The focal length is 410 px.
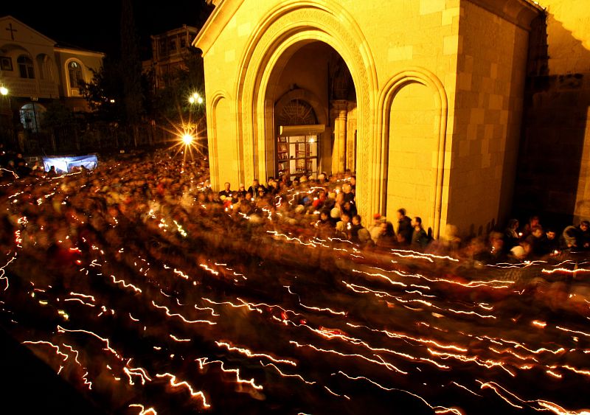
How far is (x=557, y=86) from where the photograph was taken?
9.32m

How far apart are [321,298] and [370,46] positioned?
5308 millimetres

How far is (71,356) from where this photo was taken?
14.5ft

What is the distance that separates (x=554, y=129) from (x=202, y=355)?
365 inches

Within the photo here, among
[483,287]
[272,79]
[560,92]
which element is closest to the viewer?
[483,287]

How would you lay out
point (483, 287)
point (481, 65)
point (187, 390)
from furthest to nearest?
point (481, 65), point (483, 287), point (187, 390)

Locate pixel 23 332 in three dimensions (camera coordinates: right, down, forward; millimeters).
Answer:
(-3219, 1480, 4918)

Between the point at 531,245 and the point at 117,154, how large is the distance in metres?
20.9

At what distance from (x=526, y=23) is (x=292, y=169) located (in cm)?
742

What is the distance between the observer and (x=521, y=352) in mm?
4250

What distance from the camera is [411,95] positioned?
7.86 metres

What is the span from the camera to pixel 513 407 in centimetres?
370

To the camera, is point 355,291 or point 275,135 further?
point 275,135

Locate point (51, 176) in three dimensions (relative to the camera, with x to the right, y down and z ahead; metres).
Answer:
(-9.08, -1.15, 15.42)

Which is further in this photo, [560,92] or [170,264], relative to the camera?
[560,92]

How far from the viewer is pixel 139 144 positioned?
82.9ft

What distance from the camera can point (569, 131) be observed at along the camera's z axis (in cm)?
932

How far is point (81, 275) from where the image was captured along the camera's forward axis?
20.4 ft

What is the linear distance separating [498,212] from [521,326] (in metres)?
5.57

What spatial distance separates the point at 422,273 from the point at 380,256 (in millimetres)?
772

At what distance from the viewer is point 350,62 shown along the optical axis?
870cm

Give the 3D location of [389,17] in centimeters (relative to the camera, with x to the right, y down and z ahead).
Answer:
(180, -364, 791)

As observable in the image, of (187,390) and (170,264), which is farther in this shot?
(170,264)
